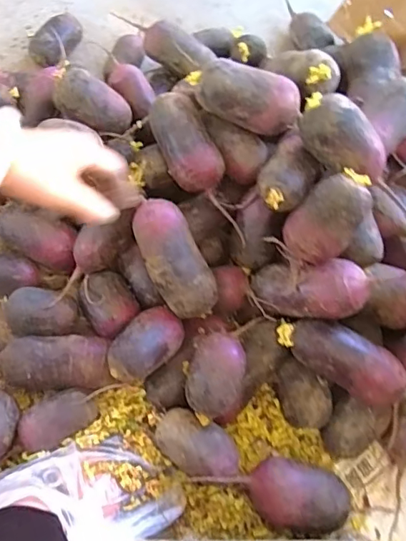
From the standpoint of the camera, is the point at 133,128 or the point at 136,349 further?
the point at 133,128

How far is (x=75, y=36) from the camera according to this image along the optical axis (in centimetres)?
80.8

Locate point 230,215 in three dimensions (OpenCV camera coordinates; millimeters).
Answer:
(34, -72, 632)

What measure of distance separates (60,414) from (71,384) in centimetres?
3.6

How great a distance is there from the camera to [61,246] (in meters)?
0.638

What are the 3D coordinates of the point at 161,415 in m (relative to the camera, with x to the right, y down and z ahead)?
(-0.051, 0.170, 0.598)

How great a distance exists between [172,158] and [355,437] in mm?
401

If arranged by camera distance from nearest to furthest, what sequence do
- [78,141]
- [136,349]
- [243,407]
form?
1. [78,141]
2. [136,349]
3. [243,407]

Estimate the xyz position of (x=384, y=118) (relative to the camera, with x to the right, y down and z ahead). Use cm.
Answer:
(22.3, -19.0, 60.8)

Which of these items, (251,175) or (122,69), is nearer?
(251,175)

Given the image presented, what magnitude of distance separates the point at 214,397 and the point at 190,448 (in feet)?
0.212

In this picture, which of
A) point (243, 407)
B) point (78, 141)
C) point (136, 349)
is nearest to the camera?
point (78, 141)

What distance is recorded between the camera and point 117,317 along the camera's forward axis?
0.617 meters

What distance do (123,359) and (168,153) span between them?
25.4 centimetres

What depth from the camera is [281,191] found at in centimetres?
55.3

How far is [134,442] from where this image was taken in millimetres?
585

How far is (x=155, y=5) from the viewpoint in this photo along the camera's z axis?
913mm

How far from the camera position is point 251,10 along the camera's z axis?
93.3 centimetres

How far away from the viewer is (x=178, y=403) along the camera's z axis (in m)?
0.601

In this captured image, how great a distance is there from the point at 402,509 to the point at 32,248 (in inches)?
22.22

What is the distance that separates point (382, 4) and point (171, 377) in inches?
25.49

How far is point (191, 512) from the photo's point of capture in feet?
1.978

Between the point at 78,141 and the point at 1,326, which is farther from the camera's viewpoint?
the point at 1,326
